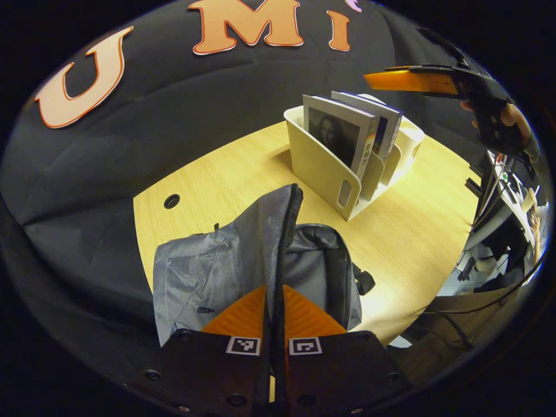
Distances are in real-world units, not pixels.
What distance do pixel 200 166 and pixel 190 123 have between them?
17.0 cm

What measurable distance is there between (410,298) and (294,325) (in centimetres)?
35.2

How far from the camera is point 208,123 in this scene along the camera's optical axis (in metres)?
0.51

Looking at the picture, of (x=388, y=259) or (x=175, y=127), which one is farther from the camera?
(x=175, y=127)

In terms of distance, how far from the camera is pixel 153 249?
1.292 ft

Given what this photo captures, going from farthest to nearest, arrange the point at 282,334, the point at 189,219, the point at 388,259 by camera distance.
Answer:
the point at 189,219
the point at 388,259
the point at 282,334

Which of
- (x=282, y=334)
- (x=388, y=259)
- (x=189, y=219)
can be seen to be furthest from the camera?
(x=189, y=219)

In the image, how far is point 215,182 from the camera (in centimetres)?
51.0

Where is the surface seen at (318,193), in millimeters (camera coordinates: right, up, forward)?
(100, 43, 442)

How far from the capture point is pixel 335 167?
0.32 m

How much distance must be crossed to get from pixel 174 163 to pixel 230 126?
0.24 meters

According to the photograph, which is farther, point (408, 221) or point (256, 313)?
point (408, 221)

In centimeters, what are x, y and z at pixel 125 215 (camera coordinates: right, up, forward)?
(-56.0, -2.6, 51.5)

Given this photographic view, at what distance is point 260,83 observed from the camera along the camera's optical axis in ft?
1.61

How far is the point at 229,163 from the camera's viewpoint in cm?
55.9

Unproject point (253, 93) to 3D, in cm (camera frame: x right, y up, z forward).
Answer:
(-7.8, 44.1, 50.9)

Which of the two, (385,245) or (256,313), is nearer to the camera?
(256,313)

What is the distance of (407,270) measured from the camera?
0.996 ft

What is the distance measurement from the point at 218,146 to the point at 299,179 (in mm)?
339

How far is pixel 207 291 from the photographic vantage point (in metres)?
0.30

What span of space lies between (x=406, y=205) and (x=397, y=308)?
0.29 m

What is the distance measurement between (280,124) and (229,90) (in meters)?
0.28

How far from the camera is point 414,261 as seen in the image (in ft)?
1.02
